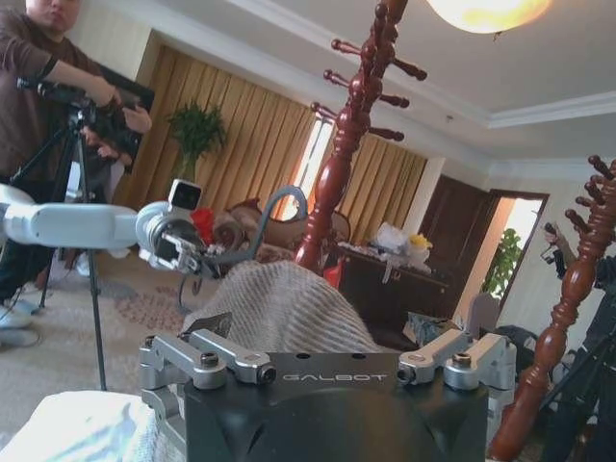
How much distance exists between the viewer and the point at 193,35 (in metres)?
4.105

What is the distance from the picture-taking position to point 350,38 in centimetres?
341.1

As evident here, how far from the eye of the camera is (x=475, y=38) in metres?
2.710

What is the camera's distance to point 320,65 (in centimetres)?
403.0

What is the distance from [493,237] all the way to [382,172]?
1791mm

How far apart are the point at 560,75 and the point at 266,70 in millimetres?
2901

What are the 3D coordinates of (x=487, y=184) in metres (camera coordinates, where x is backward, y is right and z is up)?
(-5.272, 2.585, 0.698)

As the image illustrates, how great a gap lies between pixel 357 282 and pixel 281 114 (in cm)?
268.6

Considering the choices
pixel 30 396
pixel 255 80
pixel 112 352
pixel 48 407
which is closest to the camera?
pixel 48 407

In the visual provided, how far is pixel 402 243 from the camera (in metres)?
3.668

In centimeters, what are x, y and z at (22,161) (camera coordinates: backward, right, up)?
(-154.7, -116.5, 30.2)

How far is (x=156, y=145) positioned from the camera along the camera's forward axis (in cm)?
470.9

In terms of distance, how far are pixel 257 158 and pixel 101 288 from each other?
9.552 ft

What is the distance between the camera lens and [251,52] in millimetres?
4259

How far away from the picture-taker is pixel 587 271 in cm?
119.3

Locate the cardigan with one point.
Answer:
(280,308)

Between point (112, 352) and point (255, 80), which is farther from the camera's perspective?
point (255, 80)

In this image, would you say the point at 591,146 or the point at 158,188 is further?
the point at 158,188
